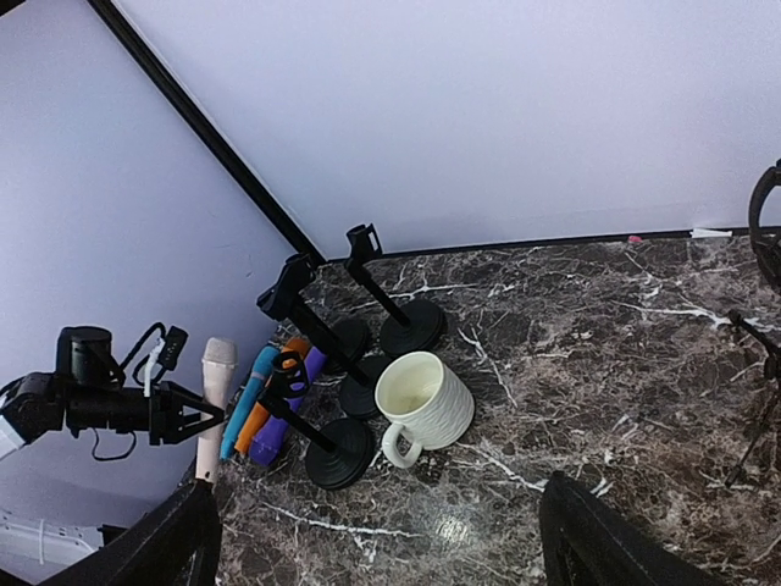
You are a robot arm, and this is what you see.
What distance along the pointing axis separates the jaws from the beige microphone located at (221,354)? around 34.7cm
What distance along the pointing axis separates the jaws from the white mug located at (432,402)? around 28.6cm
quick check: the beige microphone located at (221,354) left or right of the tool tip left
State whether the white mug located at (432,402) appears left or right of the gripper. right
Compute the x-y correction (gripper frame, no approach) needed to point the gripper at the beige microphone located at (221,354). 19.7cm to the left, then 19.1cm down
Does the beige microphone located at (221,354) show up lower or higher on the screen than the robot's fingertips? higher
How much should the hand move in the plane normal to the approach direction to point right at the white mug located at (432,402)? 5.6cm to the right, then 20.8cm down
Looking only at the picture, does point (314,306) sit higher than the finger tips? yes
